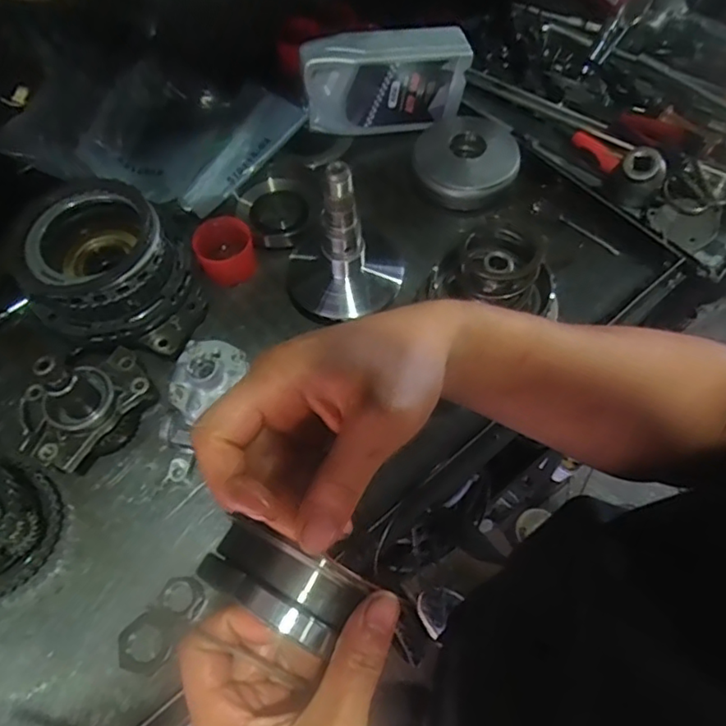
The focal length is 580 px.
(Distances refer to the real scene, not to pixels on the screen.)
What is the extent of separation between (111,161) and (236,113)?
0.18 m

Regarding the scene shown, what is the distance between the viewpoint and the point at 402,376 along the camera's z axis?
25.8cm

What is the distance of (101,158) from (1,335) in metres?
0.24

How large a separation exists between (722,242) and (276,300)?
55.5cm

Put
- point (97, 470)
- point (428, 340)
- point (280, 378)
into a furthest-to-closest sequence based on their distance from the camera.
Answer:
point (97, 470), point (428, 340), point (280, 378)

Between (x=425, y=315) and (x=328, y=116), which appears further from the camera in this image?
(x=328, y=116)

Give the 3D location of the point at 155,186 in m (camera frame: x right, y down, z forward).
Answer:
(-0.269, -0.230, 0.756)

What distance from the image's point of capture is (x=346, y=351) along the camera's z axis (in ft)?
0.84

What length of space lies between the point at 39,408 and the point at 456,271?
1.360ft

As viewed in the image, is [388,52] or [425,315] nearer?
[425,315]

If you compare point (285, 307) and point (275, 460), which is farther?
point (285, 307)

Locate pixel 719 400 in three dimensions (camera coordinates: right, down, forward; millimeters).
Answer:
(213, 22, 347)

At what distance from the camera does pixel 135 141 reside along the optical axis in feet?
2.53

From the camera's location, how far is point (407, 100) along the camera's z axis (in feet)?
2.46

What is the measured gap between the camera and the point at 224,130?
2.562 ft

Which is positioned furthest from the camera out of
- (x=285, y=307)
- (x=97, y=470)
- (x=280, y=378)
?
(x=285, y=307)

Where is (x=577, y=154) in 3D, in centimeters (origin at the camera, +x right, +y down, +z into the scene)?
(29.1, -28.2, 79.0)

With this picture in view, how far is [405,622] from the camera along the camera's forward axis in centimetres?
62.8

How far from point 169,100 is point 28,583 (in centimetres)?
60.9

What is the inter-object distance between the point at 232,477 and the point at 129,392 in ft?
1.17

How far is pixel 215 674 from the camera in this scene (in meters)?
0.26

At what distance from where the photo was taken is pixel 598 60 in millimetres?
872

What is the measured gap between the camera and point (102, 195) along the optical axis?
0.61 metres
